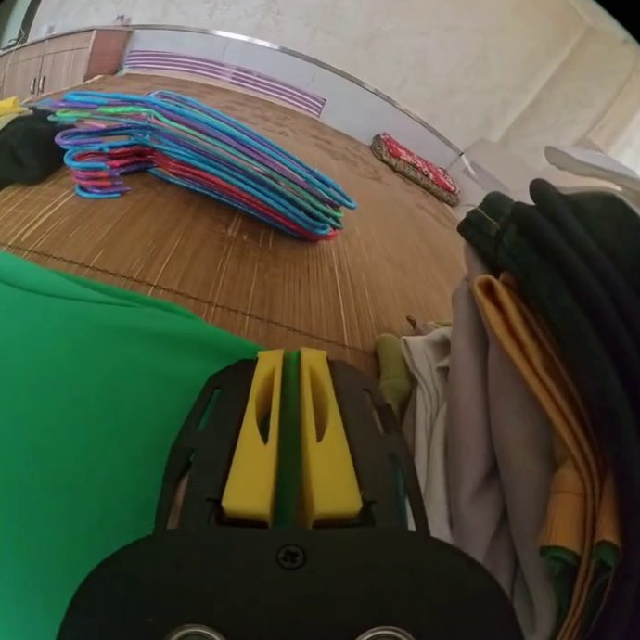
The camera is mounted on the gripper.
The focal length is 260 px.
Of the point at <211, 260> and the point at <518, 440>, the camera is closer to the point at <518, 440>.
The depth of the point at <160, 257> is 25 cm.
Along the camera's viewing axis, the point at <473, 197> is 161 cm out.
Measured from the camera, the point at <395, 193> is 104 cm away.
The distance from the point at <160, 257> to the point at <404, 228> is 69 cm.
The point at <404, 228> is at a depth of 75 cm.
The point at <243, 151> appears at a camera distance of 27 cm.
